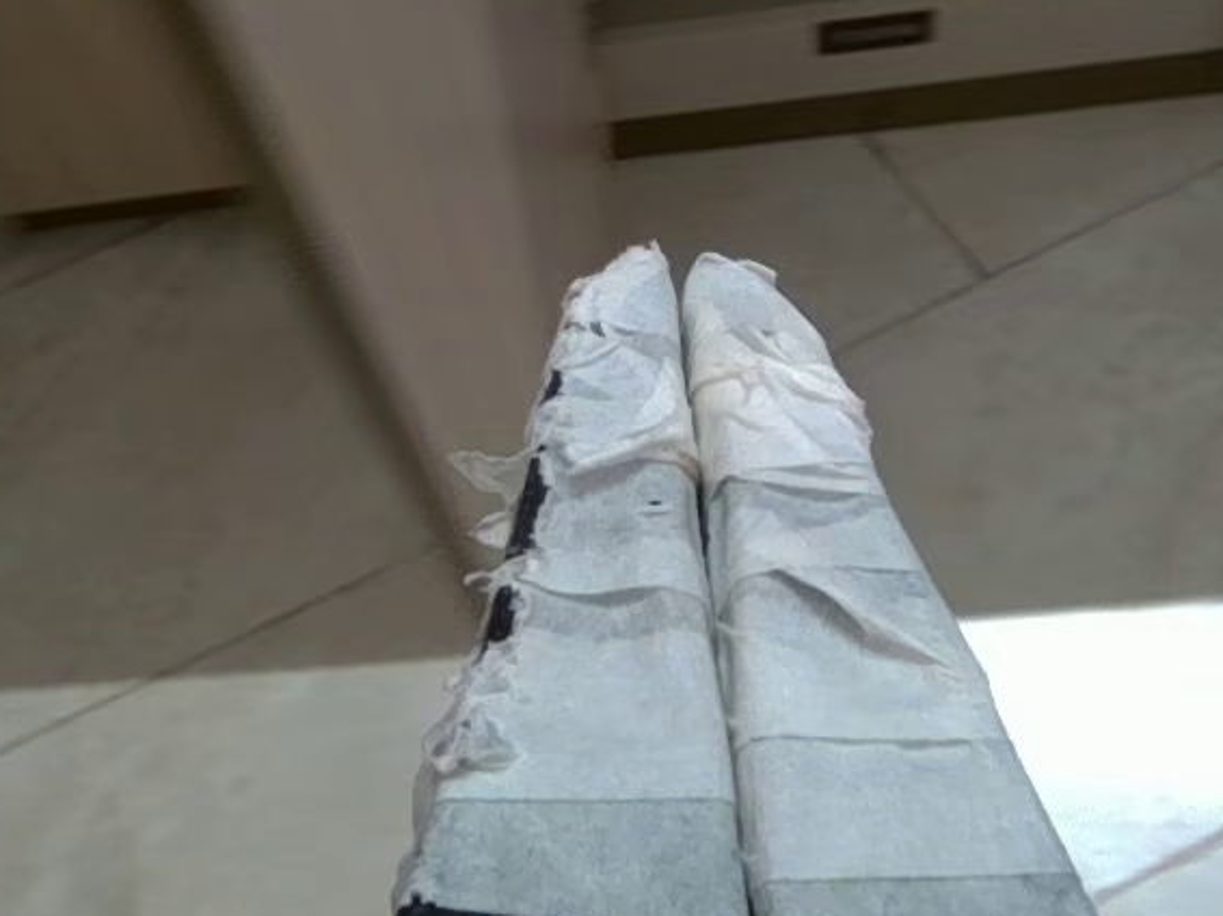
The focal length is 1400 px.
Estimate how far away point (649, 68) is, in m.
0.90
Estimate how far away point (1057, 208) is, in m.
0.90
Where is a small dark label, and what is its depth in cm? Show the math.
Pixel: (889, 31)
Edge pixels: (818, 38), (932, 26)
Apparent size = √((932 − 818)² + (38 − 26)²) = 115 px
Actual size ≈ 7.0 cm
Distance from the camera = focal length × actual size / apparent size = 1400 × 7.0 / 115 = 85.2 cm
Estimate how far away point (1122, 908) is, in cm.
66.5
